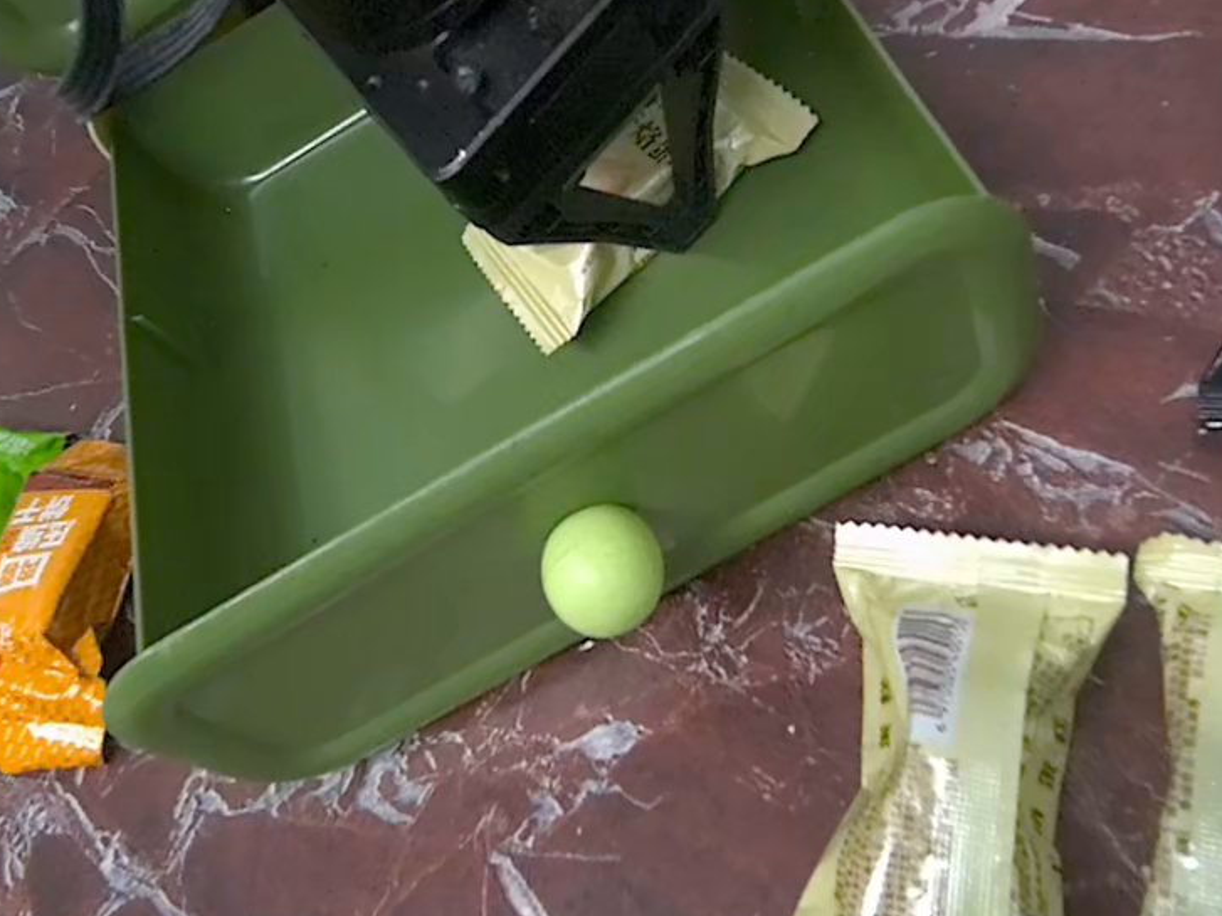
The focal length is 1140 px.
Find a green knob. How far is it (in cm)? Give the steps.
Pixel: (600, 570)
Edges: (603, 505), (603, 639)
Span in the image = 639 - 505 = 134 px
True span ≈ 2.4 cm
Distance from the camera = focal length · true span / span in the image = 1140 · 2.4 / 134 = 20.4 cm
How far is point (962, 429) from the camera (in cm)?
25.0
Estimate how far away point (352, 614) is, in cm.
21.7
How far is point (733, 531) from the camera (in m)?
0.242
